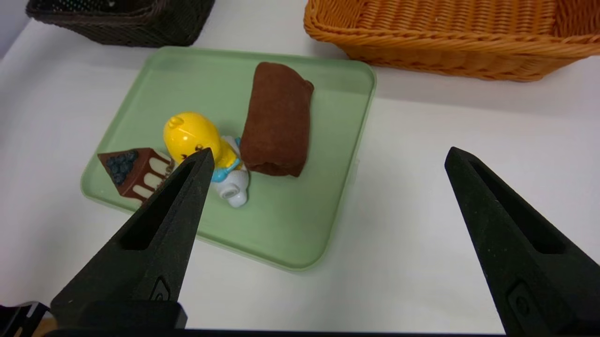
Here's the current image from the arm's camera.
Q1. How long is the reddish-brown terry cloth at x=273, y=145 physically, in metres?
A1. 0.125 meters.

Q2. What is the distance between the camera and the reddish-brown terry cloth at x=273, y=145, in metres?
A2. 0.316 meters.

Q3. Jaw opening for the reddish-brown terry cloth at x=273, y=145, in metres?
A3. 0.070 meters.

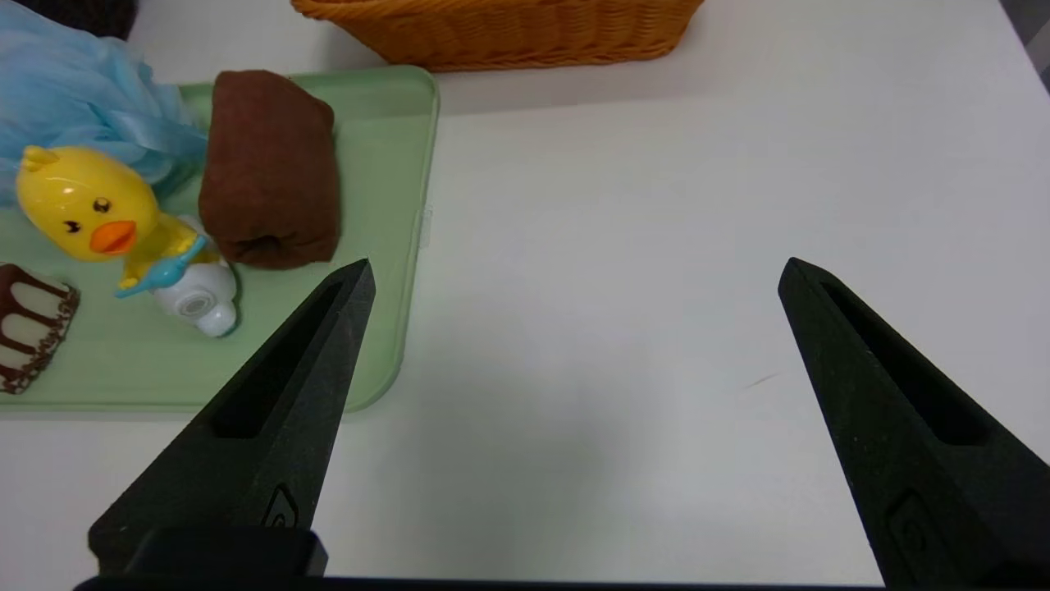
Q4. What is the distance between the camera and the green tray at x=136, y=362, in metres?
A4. 0.332 meters.

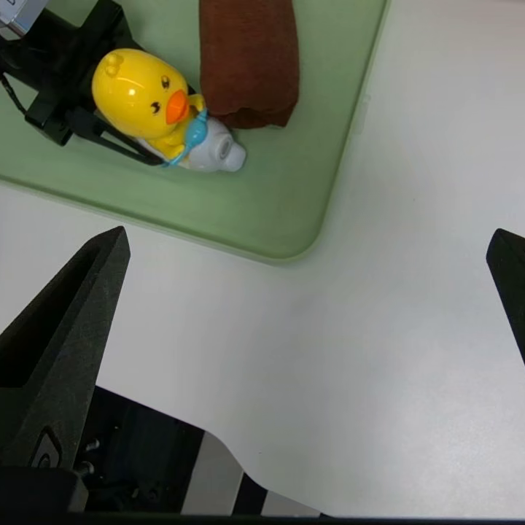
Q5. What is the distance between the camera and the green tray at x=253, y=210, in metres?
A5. 0.376 meters.

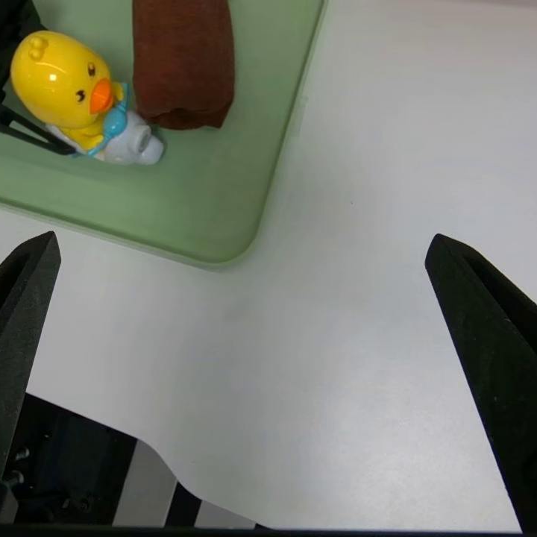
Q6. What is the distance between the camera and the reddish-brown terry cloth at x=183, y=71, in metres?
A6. 0.323 meters.

